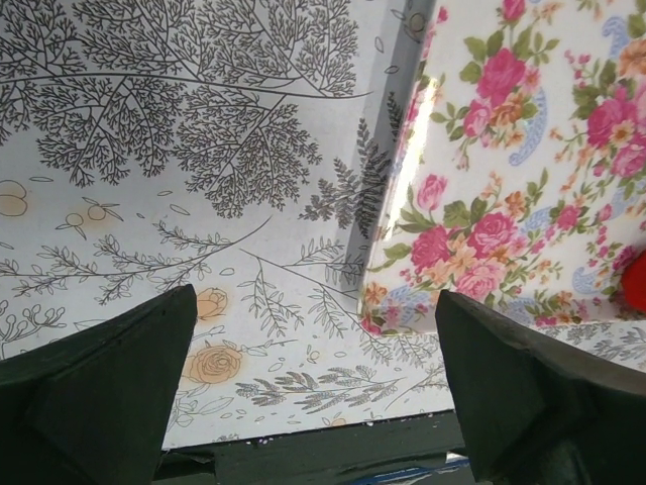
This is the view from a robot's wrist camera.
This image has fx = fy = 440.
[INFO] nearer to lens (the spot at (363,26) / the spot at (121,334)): The spot at (121,334).
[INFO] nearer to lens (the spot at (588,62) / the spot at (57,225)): The spot at (57,225).
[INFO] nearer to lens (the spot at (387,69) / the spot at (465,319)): The spot at (465,319).
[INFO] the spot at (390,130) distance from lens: 20.5 centimeters.
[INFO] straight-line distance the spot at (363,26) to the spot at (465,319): 12.8 centimeters.
